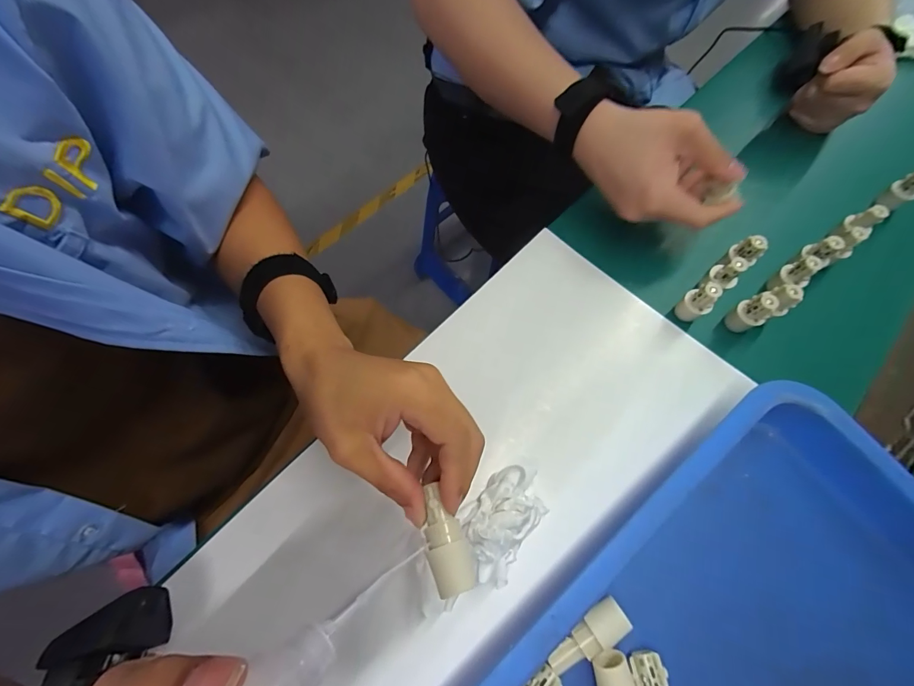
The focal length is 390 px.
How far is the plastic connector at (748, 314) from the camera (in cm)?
34.2
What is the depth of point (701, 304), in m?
0.332
